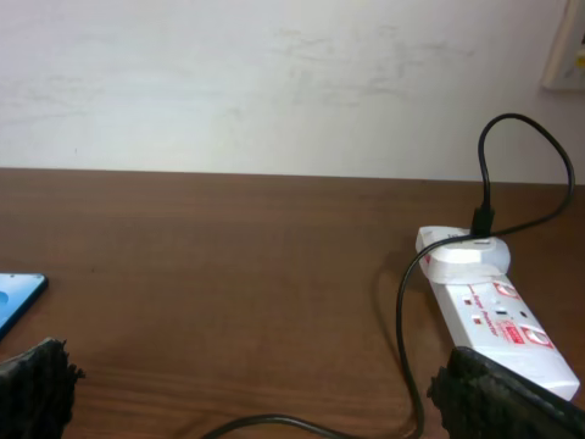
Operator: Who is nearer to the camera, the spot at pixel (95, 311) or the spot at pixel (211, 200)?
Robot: spot at pixel (95, 311)
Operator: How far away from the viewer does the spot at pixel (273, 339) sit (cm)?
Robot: 32.8
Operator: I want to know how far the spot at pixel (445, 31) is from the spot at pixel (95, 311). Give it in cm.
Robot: 53.5
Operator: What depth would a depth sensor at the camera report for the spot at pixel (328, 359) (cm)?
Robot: 31.4
